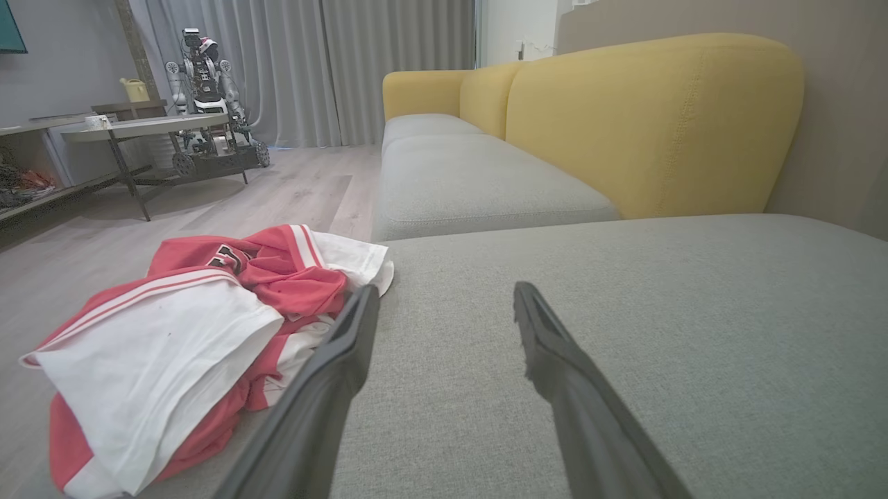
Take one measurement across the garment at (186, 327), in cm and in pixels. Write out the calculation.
True size ≈ 13.1 cm
Edges: (144, 278), (258, 409)
Apparent size = √((258 - 144)² + (409 - 278)²) = 174 px
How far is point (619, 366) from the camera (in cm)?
27.0
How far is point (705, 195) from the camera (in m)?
0.69
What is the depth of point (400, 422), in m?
0.24
